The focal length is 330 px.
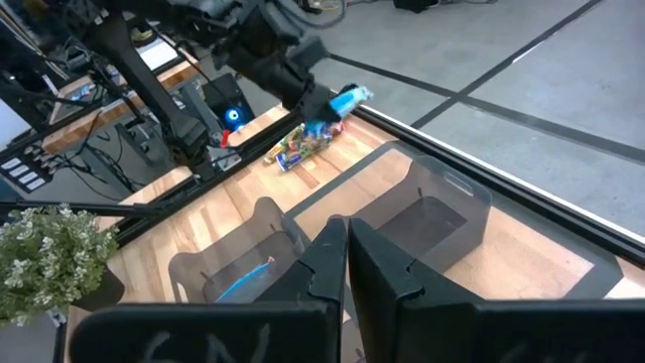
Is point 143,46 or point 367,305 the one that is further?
point 143,46

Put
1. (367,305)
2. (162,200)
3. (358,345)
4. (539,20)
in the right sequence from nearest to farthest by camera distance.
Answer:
1. (367,305)
2. (358,345)
3. (162,200)
4. (539,20)

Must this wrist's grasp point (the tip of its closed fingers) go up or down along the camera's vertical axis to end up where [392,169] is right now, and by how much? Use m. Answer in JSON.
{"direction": "up", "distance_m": 0.036}

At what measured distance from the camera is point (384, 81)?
258.2 cm

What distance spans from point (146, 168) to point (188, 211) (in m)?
1.971

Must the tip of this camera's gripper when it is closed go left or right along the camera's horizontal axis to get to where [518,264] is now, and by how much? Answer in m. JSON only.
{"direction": "right", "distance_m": 0.245}

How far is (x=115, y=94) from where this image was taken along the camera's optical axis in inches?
58.81

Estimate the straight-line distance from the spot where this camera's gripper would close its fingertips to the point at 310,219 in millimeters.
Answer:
493

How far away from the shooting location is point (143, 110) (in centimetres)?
151.0

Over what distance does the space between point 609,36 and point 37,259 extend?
296.0cm

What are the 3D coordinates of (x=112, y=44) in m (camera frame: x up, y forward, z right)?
(0.228, 0.556, -0.356)

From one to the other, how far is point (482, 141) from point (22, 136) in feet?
7.568

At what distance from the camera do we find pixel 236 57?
453mm

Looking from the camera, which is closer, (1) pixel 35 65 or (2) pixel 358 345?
(2) pixel 358 345

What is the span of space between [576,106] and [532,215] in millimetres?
1728

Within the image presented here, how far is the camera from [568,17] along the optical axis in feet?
7.835

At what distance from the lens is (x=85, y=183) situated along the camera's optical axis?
1.646 metres

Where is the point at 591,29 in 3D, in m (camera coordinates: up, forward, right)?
(1.008, 2.206, 1.827)

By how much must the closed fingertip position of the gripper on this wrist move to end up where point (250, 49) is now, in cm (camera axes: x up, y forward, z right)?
(19.2, 33.3, -10.6)

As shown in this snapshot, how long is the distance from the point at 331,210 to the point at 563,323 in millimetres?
565

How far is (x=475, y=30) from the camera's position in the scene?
270.0 centimetres

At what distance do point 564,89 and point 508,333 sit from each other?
235.8 cm

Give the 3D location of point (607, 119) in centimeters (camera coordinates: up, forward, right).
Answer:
(29.5, 162.2, 142.5)

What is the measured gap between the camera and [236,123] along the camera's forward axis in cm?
214.4

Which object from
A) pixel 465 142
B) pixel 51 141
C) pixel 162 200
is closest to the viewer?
pixel 162 200

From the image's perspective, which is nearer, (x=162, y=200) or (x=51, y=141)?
(x=162, y=200)

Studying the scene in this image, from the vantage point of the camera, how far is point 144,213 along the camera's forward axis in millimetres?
712
